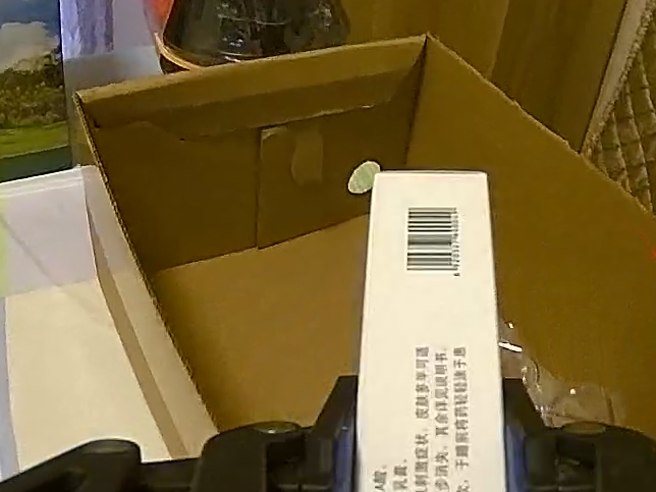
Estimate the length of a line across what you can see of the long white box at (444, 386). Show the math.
True size ≈ 2.5 cm
Opposite edges: (359, 386), (501, 386)
Size in pixels = 501 - 359 = 142 px
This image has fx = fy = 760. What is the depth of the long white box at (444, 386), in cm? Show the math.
Distance from the camera = focal length * true size / size in pixels = 760 * 2.5 / 142 = 13.4 cm
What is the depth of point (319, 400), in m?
0.39
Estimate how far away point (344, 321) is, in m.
0.43
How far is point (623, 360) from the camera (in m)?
0.37
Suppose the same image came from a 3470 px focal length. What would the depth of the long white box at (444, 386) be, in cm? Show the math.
Distance from the camera = focal length * true size / size in pixels = 3470 * 2.5 / 142 = 61.1 cm
